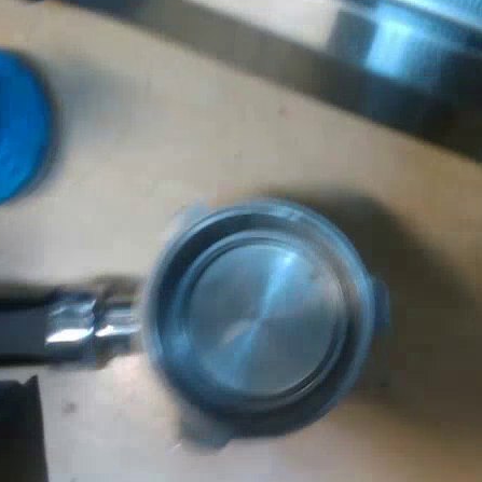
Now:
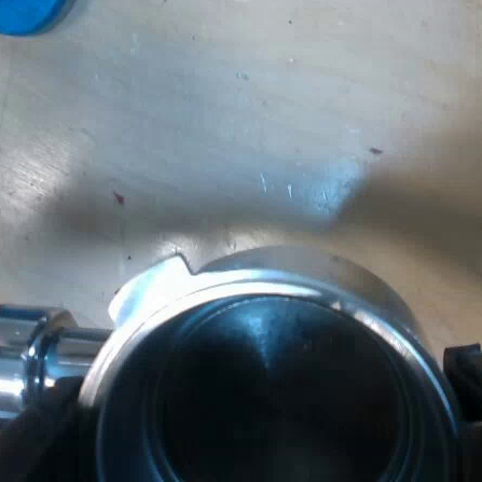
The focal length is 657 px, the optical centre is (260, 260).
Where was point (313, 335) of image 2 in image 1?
moved
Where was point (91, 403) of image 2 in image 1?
moved
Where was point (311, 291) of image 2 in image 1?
moved
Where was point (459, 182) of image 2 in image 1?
[476, 429]
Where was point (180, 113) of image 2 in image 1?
hidden
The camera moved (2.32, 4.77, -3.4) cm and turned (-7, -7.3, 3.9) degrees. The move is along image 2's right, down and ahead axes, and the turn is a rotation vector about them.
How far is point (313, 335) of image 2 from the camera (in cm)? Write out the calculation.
Same point in image 1: it moved, so can't triangulate
Depth ≈ 11.5 cm
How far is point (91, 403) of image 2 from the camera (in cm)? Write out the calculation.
Same point in image 1: it moved, so can't triangulate
Depth ≈ 9.6 cm
